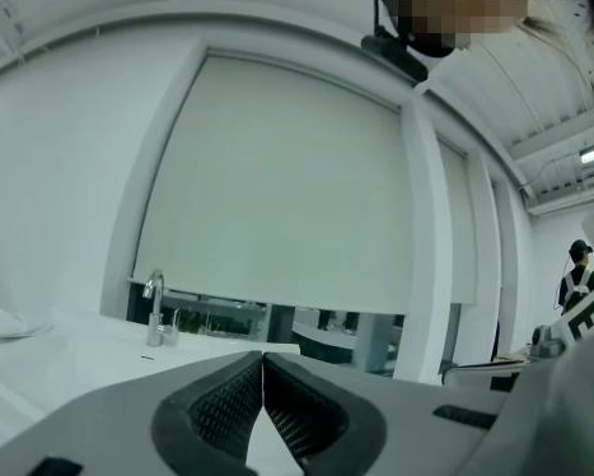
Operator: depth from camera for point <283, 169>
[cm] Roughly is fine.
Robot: 97 cm
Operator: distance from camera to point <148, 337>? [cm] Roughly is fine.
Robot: 44 cm
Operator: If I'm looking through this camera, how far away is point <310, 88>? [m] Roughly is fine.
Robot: 1.17 m
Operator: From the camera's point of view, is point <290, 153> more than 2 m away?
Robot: no
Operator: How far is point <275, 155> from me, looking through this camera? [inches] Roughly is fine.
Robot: 38 in
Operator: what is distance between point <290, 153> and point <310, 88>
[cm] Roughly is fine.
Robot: 61 cm
